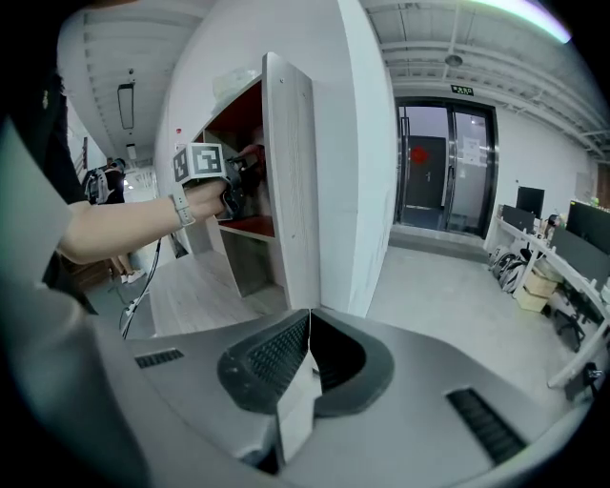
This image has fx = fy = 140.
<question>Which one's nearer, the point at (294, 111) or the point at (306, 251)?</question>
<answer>the point at (294, 111)</answer>
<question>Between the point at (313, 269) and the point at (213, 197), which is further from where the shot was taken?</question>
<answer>the point at (313, 269)</answer>
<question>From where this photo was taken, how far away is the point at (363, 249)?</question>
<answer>40.1 cm</answer>
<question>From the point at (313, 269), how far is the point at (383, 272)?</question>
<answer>169.5 cm</answer>
